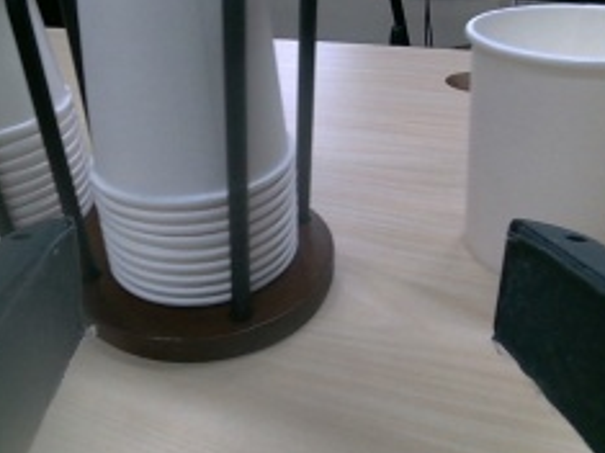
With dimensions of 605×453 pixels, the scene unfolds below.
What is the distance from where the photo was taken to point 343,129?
0.355 metres

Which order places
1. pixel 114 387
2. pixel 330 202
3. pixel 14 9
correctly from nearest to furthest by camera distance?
pixel 14 9 < pixel 114 387 < pixel 330 202

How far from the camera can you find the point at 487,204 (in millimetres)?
219

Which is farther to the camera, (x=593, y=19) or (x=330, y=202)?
(x=330, y=202)

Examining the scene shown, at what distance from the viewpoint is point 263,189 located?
183mm

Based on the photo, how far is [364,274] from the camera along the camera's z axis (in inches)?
9.04

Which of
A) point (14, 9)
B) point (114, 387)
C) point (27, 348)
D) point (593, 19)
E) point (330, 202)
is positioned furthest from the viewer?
point (330, 202)

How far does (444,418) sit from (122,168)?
0.125 metres

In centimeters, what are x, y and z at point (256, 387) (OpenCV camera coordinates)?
(-1.5, 5.1, 17.9)

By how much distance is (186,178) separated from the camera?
0.169 m

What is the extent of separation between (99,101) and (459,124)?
250 mm

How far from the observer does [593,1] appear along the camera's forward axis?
2.912 ft

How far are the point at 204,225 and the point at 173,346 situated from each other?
42mm

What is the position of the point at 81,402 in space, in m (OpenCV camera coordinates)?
(-0.071, 0.056, 0.172)

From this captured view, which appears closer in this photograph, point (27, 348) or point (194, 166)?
point (27, 348)

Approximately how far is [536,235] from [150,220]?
120 millimetres

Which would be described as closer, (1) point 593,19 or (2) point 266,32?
(2) point 266,32

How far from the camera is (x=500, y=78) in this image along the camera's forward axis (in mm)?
189

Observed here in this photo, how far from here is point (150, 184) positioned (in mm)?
172

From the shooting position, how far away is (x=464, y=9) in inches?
56.64

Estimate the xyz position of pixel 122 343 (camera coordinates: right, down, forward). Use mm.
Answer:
(-62, 41, 188)

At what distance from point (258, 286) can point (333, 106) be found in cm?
22.1
